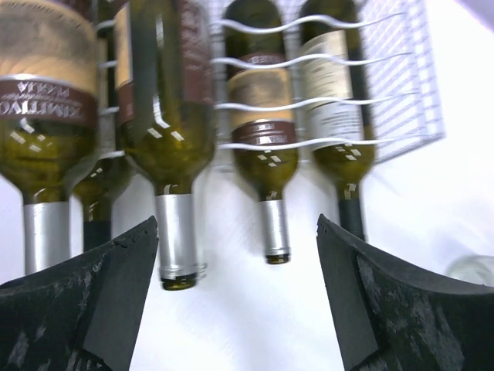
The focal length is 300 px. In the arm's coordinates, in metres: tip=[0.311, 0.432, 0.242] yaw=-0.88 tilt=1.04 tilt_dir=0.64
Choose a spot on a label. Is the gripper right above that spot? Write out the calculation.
Label: at (49, 76)
Where the gripper would land: (226, 234)
Gap right in the image ≈ -0.122 m
Gap up in the image ≈ 0.099 m
Image right, in the arm's axes = (cos(yaw), sin(yaw)) = (cos(-0.88), sin(-0.88)) = (0.637, -0.771)
Image up, in the arm's axes = (-sin(yaw), cos(yaw)) = (0.771, 0.637)
Move = gap right * image right + gap up * image up = -0.122 * (0.637, -0.771) + 0.099 * (0.771, 0.637) = (-0.001, 0.157) m
New position = tip + move = (0.311, 0.432) + (-0.001, 0.157) = (0.310, 0.589) m
Length of the move = sqrt((-0.001)^2 + 0.157^2) = 0.157 m
Lined up (within 0.02 m)? 0.157 >= 0.02, so no
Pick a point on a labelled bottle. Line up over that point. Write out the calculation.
Labelled bottle: at (96, 192)
Where the gripper would land: (226, 234)
Gap right in the image ≈ -0.130 m
Gap up in the image ≈ 0.040 m
Image right, in the arm's axes = (cos(yaw), sin(yaw)) = (cos(-0.88), sin(-0.88)) = (0.637, -0.771)
Image up, in the arm's axes = (-sin(yaw), cos(yaw)) = (0.771, 0.637)
Move = gap right * image right + gap up * image up = -0.130 * (0.637, -0.771) + 0.040 * (0.771, 0.637) = (-0.052, 0.126) m
New position = tip + move = (0.311, 0.432) + (-0.052, 0.126) = (0.259, 0.558) m
Length of the move = sqrt((-0.052)^2 + 0.126^2) = 0.136 m
Lined up already (within 0.02 m)? 0.136 >= 0.02, so no
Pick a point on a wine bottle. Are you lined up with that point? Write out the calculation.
Wine bottle: at (345, 162)
Where the gripper would land: (226, 234)
Gap right in the image ≈ 0.126 m
Gap up in the image ≈ 0.075 m
Image right, in the arm's axes = (cos(yaw), sin(yaw)) = (cos(-0.88), sin(-0.88)) = (0.637, -0.771)
Image up, in the arm's axes = (-sin(yaw), cos(yaw)) = (0.771, 0.637)
Move = gap right * image right + gap up * image up = 0.126 * (0.637, -0.771) + 0.075 * (0.771, 0.637) = (0.138, -0.049) m
New position = tip + move = (0.311, 0.432) + (0.138, -0.049) = (0.449, 0.383) m
Length of the move = sqrt(0.138^2 + (-0.049)^2) = 0.146 m
Lined up (within 0.02 m)? 0.146 >= 0.02, so no
